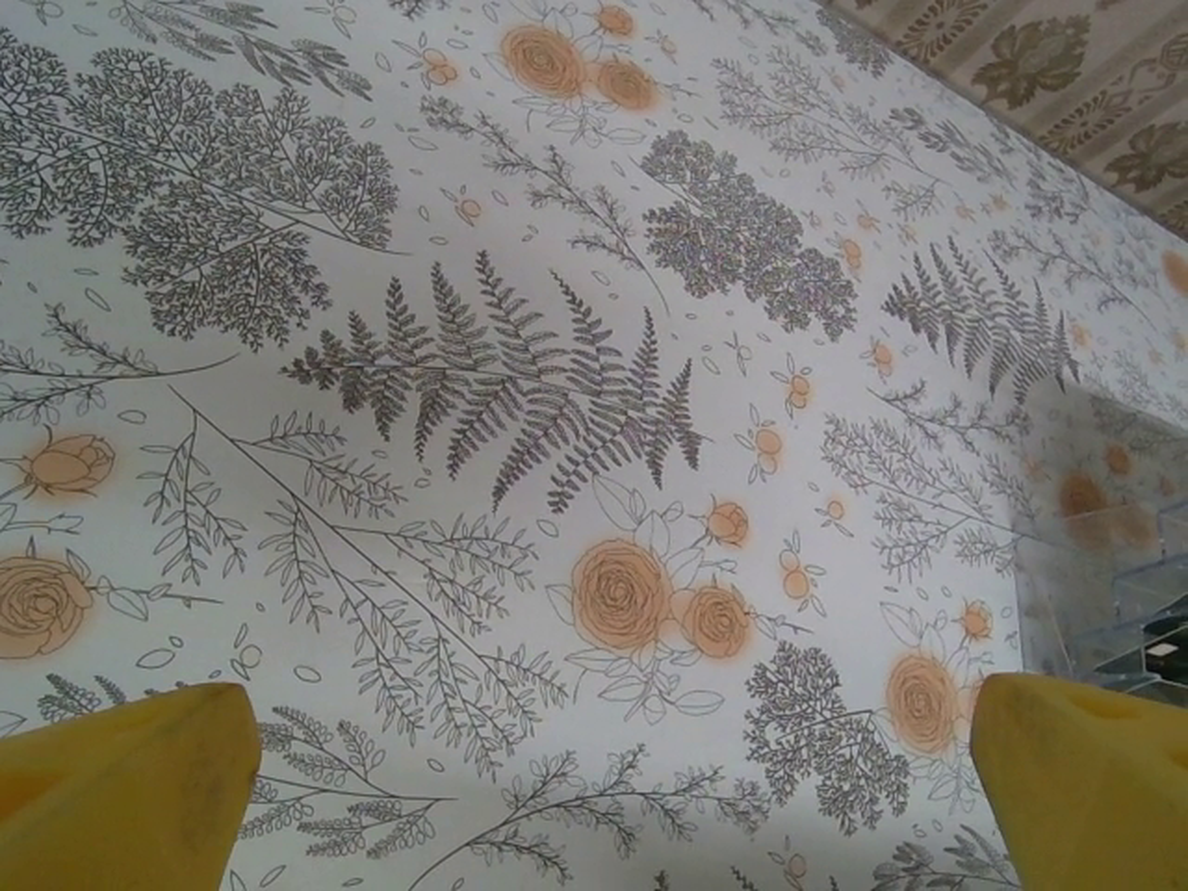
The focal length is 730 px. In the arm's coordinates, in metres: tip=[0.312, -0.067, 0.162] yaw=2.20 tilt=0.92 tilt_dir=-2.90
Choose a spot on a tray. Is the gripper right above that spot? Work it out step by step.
Tray: pixel (1133, 615)
Spot straight below the gripper: (397, 723)
Offset right in the image ≈ 0.294 m
Offset up in the image ≈ 0.038 m
Image right, in the arm's axes = (cos(yaw), sin(yaw)) = (cos(2.20), sin(2.20)) = (-0.589, 0.808)
Image up, in the arm's axes = (-sin(yaw), cos(yaw)) = (-0.808, -0.589)
Move = offset right · image right + offset up · image up = 0.294 · (-0.589, 0.808) + 0.038 · (-0.808, -0.589) = (-0.204, 0.215) m
Goal = tip + move = (0.312, -0.067) + (-0.204, 0.215) = (0.108, 0.148) m
Length of the move = √((-0.204)² + 0.215²) = 0.296 m
Lined up (within 0.02 m)? 0.296 ≥ 0.02, so no
